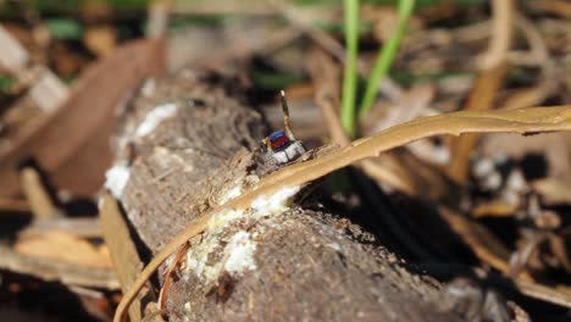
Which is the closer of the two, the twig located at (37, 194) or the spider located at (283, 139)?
the spider

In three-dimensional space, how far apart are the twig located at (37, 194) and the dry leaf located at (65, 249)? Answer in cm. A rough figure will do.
2 cm

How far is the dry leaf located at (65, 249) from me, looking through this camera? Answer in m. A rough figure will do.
0.15 m

